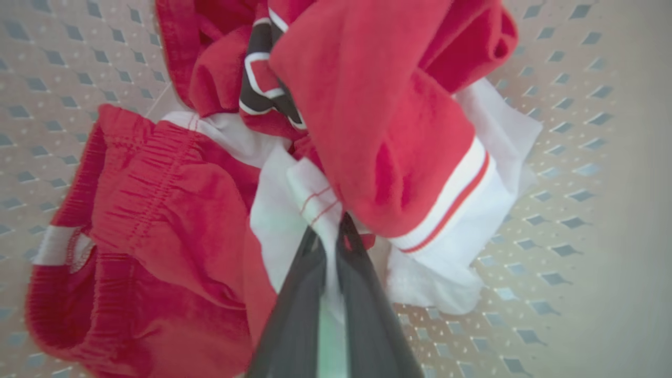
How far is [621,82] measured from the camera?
9.3 cm

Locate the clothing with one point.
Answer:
(286,209)
